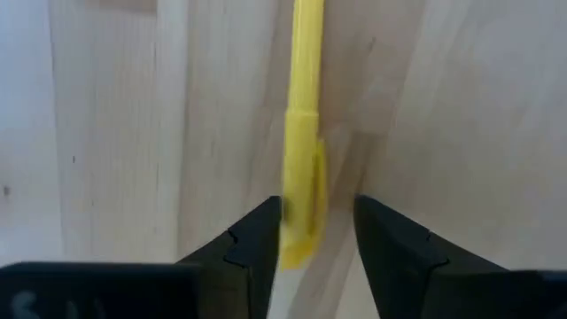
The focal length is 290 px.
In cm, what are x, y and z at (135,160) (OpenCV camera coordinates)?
(-6.4, -0.1, 12.2)

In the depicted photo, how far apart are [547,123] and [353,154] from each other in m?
0.06

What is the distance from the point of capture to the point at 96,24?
112mm

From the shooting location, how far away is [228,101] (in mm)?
109

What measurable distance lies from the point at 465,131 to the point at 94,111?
0.14 m

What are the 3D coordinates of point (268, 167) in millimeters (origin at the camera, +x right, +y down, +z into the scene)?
(-7, 2, 112)

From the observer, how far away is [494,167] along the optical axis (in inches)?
3.79

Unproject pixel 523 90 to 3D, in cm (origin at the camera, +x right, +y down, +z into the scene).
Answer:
(7.5, -2.3, 9.0)

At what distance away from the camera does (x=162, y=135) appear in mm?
117

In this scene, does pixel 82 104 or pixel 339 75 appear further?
pixel 82 104

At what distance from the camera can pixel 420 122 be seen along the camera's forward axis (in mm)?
98

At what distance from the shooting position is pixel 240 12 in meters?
0.10

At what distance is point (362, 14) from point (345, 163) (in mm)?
50

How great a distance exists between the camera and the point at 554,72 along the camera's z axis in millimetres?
87

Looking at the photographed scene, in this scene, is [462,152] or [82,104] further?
[82,104]

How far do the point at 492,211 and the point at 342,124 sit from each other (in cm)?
6.0

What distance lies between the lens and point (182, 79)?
110 mm

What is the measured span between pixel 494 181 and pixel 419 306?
60 millimetres

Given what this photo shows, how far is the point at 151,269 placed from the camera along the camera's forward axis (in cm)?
3.6

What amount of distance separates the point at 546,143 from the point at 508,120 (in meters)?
0.01
